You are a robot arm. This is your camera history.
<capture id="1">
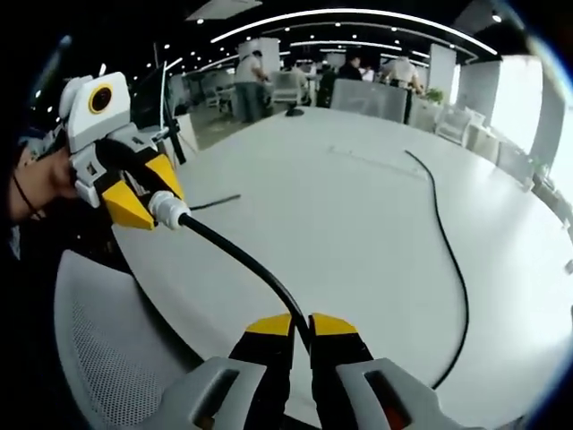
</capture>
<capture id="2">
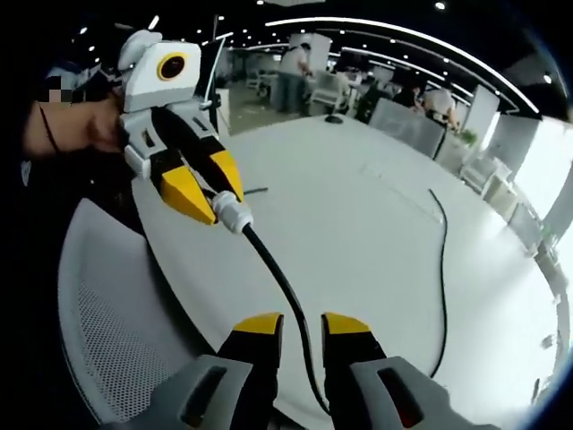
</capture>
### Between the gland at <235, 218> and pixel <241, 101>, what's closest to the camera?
The gland at <235, 218>, it seems.

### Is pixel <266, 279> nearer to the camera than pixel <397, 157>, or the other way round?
The closer one is pixel <266, 279>.

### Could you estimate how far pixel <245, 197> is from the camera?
Roughly 0.405 m.

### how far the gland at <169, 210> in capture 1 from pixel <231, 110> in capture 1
4.518 m

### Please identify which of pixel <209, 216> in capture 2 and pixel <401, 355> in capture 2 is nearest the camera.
Closer: pixel <209, 216> in capture 2

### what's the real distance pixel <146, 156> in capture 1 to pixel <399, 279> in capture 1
The distance is about 0.338 m.

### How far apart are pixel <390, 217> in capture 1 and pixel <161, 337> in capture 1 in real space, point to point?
~0.451 m

